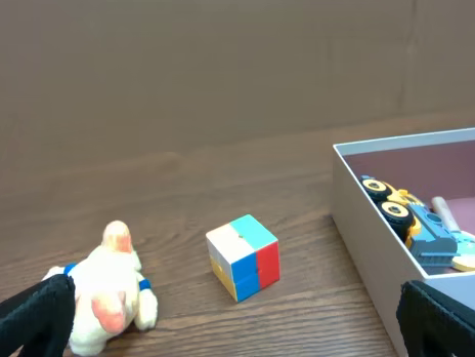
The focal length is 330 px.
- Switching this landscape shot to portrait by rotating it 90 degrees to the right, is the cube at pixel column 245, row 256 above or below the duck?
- Below.
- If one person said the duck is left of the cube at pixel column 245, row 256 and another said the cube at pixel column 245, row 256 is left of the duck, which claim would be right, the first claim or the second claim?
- The first claim.
